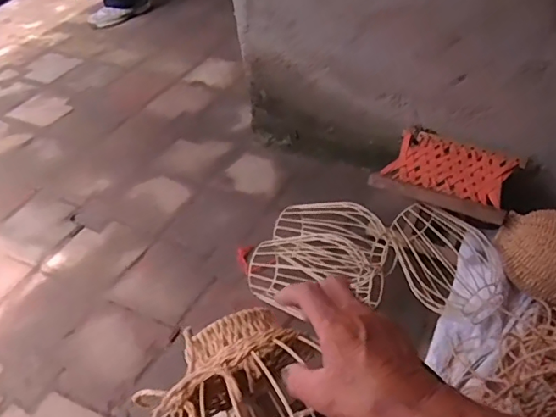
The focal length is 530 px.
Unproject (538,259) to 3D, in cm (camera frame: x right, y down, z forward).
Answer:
(50.8, 10.0, 99.7)

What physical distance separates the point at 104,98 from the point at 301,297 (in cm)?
162.5

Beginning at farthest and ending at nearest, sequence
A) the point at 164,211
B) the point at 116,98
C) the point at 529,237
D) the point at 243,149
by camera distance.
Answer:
the point at 116,98
the point at 243,149
the point at 164,211
the point at 529,237

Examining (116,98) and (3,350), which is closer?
(3,350)

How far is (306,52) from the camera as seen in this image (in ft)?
4.226

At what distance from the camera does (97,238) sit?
4.411 ft

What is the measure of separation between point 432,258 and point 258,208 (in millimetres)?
490

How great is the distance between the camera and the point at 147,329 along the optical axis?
113.0cm

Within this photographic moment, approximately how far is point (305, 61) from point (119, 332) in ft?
2.518

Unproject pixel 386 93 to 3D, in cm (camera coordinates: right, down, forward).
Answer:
(26.4, -28.1, 127.3)

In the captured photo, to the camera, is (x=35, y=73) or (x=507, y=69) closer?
(x=507, y=69)

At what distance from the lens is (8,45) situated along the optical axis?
2.208 metres

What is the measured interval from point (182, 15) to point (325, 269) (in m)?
1.542

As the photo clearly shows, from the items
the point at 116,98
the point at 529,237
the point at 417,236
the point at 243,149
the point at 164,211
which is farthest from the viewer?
the point at 116,98

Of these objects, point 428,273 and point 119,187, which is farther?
point 119,187

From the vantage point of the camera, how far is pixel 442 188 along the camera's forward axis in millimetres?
1121

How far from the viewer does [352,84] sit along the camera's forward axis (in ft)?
4.269

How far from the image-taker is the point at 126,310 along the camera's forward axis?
3.842 ft

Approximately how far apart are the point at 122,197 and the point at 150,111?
17.14 inches

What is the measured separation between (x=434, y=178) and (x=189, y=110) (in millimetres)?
918

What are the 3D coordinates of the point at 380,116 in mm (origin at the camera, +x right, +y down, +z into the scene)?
(263, -234, 1328)

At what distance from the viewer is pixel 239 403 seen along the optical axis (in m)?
0.382

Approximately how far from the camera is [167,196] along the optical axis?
4.720 feet
